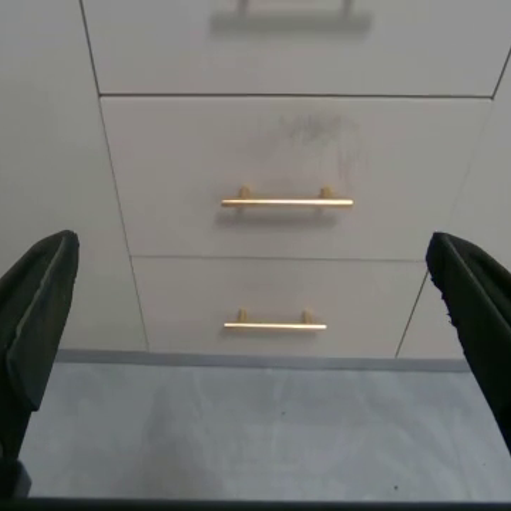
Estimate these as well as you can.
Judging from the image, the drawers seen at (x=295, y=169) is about 15.5 inches long.
